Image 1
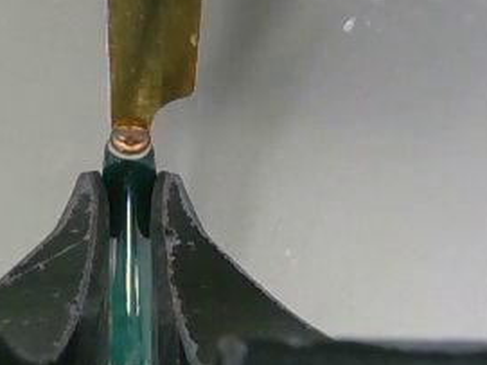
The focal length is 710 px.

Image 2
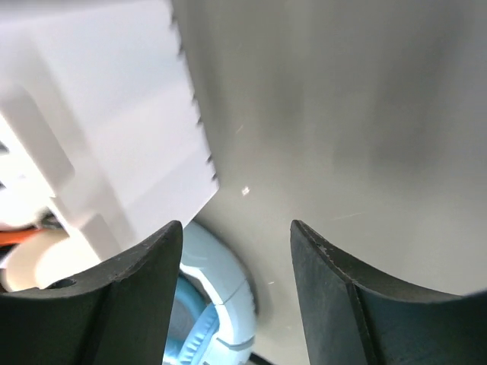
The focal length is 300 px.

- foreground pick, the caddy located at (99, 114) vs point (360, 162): The caddy located at (99, 114)
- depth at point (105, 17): 13.1 centimeters
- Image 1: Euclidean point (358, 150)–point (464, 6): 4.2 centimeters
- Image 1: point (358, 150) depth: 17.2 centimeters
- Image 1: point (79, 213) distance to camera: 11.5 centimeters
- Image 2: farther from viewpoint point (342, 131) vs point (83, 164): Point (342, 131)
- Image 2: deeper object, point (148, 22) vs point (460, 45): Point (148, 22)
